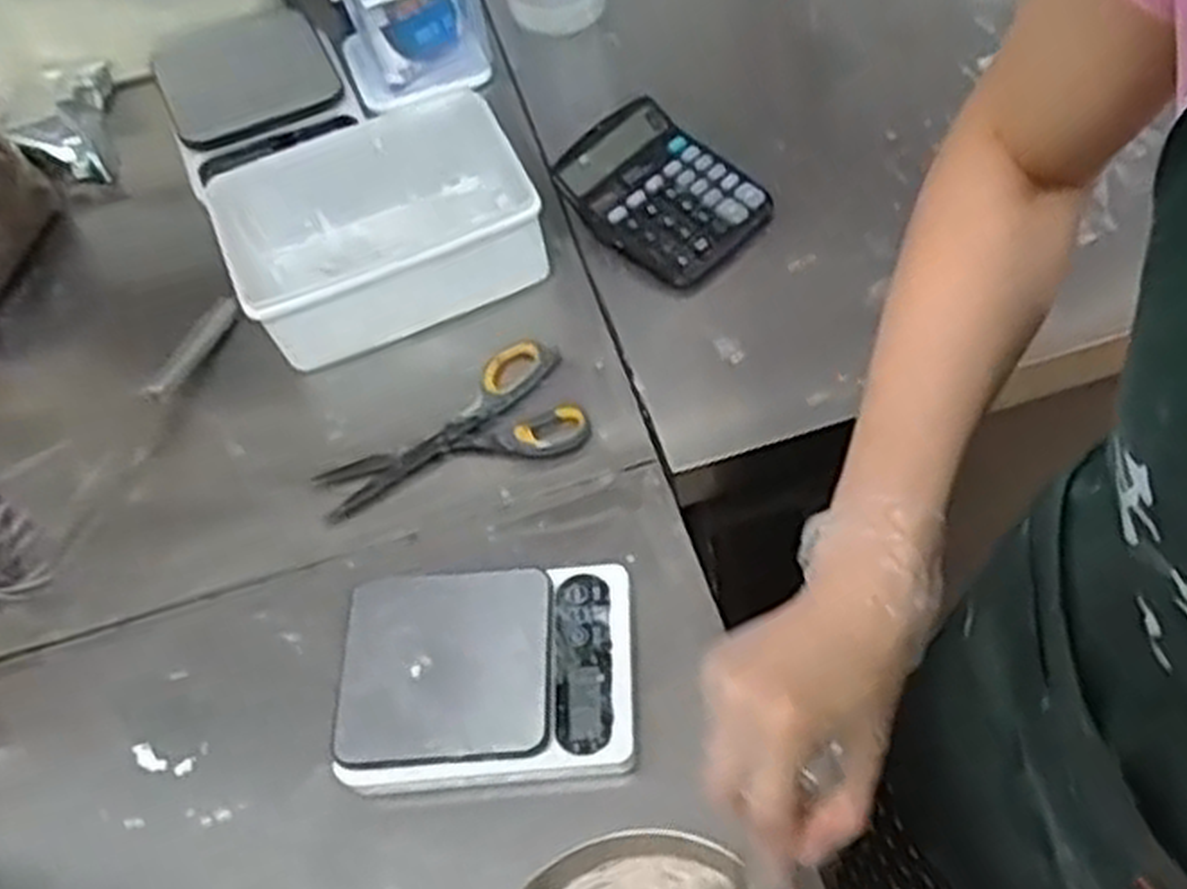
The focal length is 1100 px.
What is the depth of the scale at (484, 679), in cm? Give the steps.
Edge pixels: (339, 679), (634, 679)
True size across the view ≈ 17.8 cm
Size in pixels = 634 - 339 = 295 px
Depth = focal length · true size / size in pixels = 1100 · 17.8 / 295 = 66.4 cm
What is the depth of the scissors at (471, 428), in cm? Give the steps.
Edge pixels: (327, 515), (589, 419)
True size across the view ≈ 19.8 cm
Size in pixels = √((589 - 327)² + (515 - 419)²) = 279 px
Depth = focal length · true size / size in pixels = 1100 · 19.8 / 279 = 78.1 cm
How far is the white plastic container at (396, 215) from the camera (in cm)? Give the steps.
Edge pixels: (231, 285), (528, 173)
True size across the view ≈ 23.8 cm
Size in pixels = √((528 - 231)² + (285 - 173)²) = 317 px
Depth = focal length · true size / size in pixels = 1100 · 23.8 / 317 = 82.6 cm
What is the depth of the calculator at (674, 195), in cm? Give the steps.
Edge pixels: (582, 135), (737, 256)
True size across the view ≈ 15.6 cm
Size in pixels = √((737 - 582)² + (256 - 135)²) = 197 px
Depth = focal length · true size / size in pixels = 1100 · 15.6 / 197 = 87.1 cm
